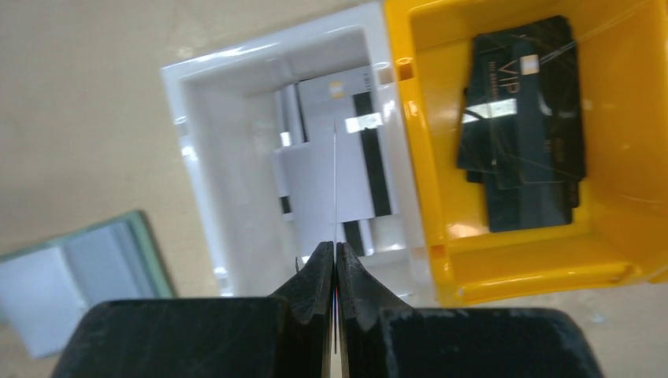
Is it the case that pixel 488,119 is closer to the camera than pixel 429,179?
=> Nope.
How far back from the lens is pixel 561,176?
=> ~9 inches.
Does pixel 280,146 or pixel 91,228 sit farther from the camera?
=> Pixel 91,228.
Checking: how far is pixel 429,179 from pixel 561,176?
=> ~4 inches.
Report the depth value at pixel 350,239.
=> ~10 inches.
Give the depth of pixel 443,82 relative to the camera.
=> ~9 inches.
